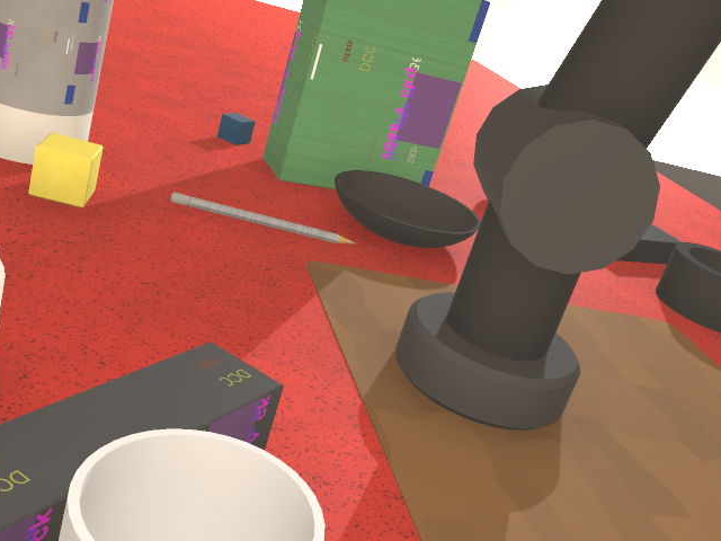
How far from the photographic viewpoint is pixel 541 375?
0.50 metres

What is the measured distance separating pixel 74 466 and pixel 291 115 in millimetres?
520

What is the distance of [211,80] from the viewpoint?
108.0 cm

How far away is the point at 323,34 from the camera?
752mm

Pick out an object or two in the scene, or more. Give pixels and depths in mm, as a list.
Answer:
- pencil (258,219): 682 mm
- cube (65,169): 603 mm

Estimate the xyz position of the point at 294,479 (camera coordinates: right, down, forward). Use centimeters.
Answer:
(-2.0, 6.4, 26.8)

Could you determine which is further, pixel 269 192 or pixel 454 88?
pixel 454 88

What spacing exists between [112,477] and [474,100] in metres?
1.35

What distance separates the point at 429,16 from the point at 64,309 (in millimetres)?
444

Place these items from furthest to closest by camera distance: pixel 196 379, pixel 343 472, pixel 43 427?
pixel 343 472 > pixel 196 379 > pixel 43 427

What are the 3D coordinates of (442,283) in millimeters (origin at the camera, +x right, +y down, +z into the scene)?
(64, 10, 682)

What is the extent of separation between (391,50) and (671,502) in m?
0.47

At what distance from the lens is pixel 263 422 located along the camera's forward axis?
403 millimetres

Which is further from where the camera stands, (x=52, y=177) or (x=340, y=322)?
(x=52, y=177)

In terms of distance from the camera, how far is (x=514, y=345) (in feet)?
1.65

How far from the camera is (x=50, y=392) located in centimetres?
41.2

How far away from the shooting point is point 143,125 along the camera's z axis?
83.1 centimetres

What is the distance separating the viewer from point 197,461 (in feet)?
0.91
